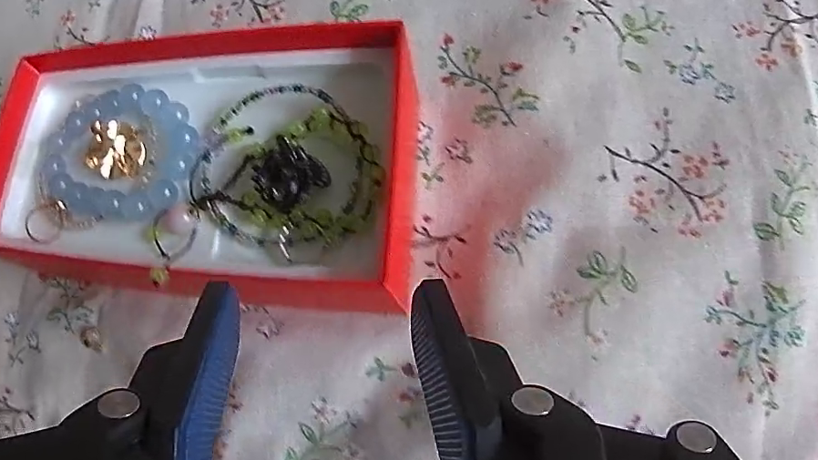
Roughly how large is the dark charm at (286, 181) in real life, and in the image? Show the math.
True size ≈ 2.3 cm
Edge pixels: (267, 205), (309, 154)
Size in the image = √((309 - 267)² + (205 - 154)²) = 66 px
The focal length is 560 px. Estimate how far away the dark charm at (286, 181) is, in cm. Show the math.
Depth = focal length · true size / size in the image = 560 · 2.3 / 66 = 19.5 cm
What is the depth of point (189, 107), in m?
0.223
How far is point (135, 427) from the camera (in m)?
0.073
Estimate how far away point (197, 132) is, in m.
0.211
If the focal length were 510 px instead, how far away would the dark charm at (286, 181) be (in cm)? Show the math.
Depth = focal length · true size / size in the image = 510 · 2.3 / 66 = 17.8 cm
